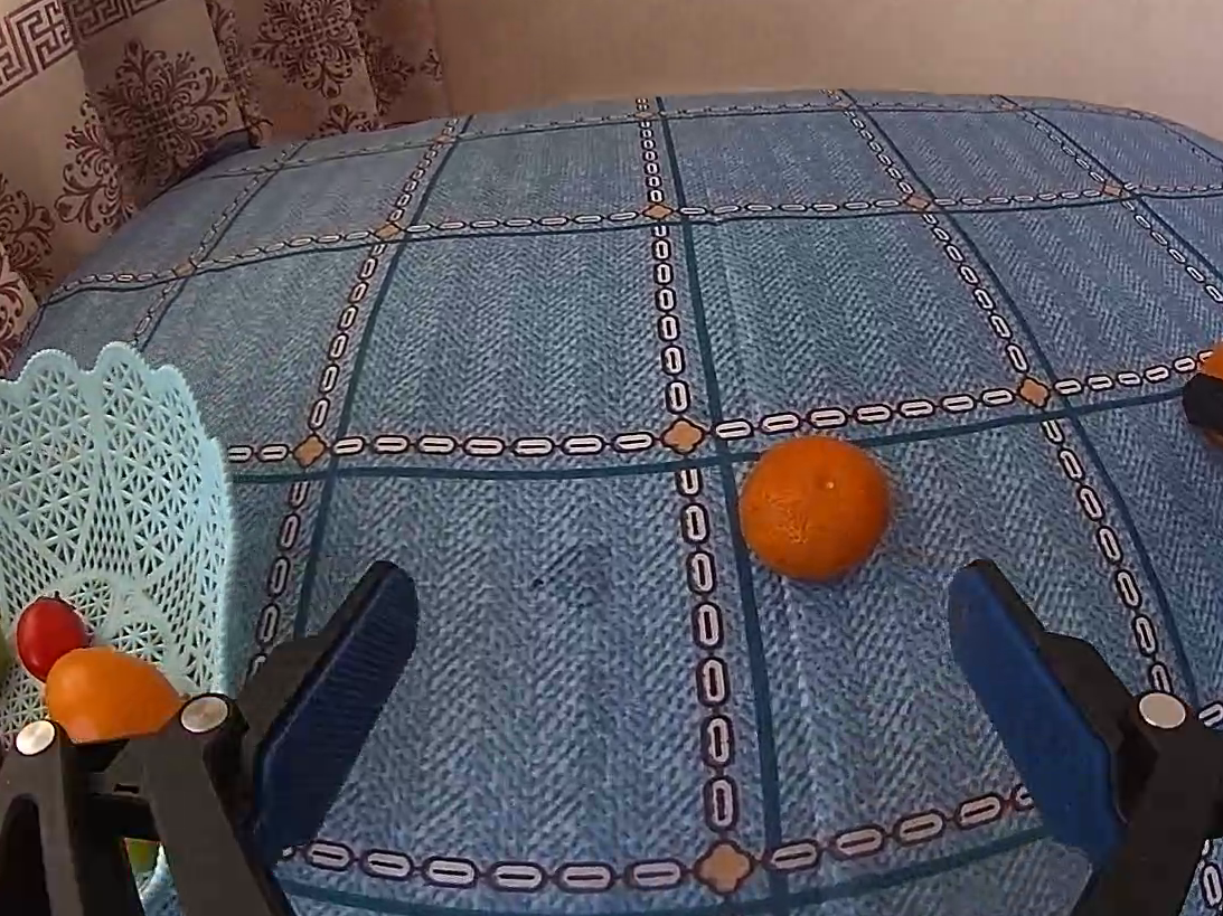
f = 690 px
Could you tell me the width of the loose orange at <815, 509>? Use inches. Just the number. 1.5
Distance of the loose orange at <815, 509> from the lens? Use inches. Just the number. 6.5
